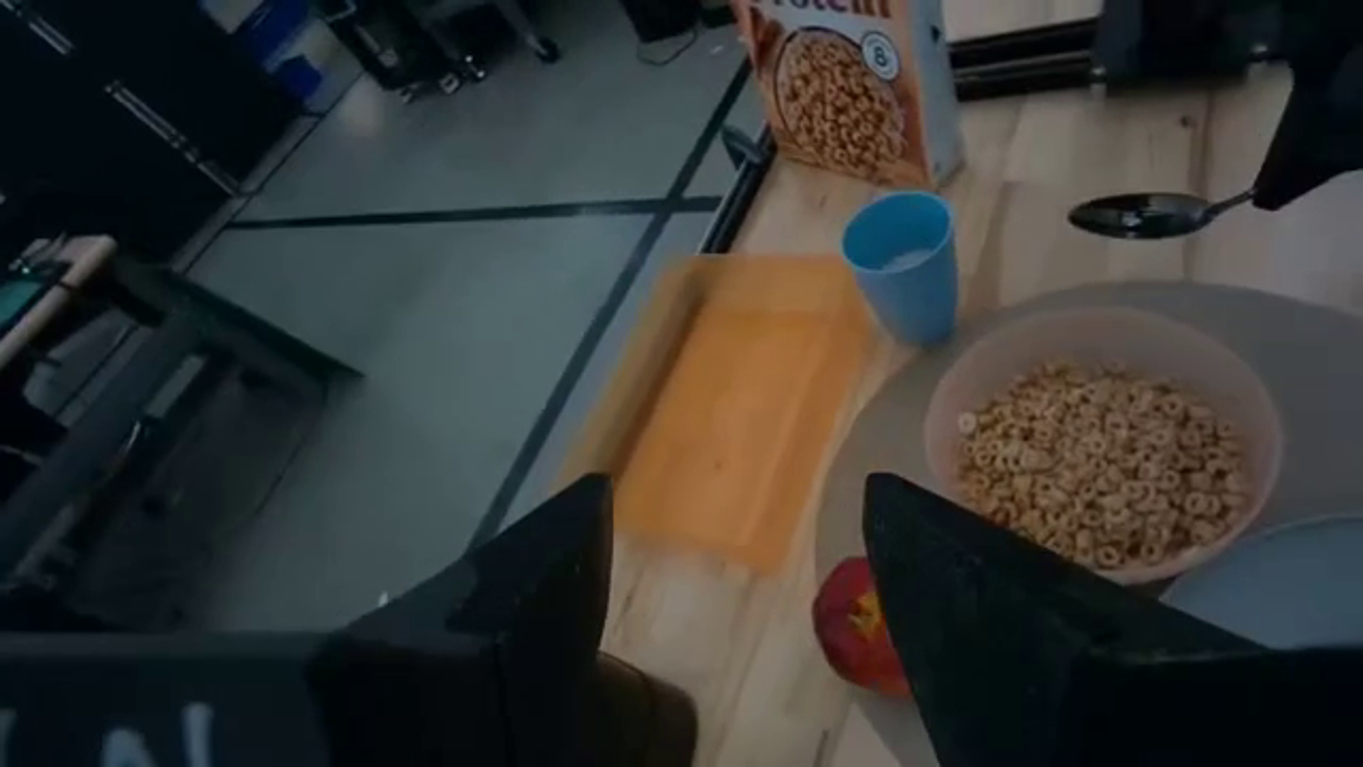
**Question:** The light-blue cup — real length?
**Answer:** about 112 millimetres

**Question:** Compute the depth of the pink bowl in camera coordinates.
**Answer:** about 433 millimetres

**Question:** What width must the gripper clear to close on the light-blue cup?
**Answer:** about 69 millimetres

**Question:** Between the cereal box at (848, 54) and the light-blue cup at (897, 235), what's the distance?
**Answer:** about 180 millimetres

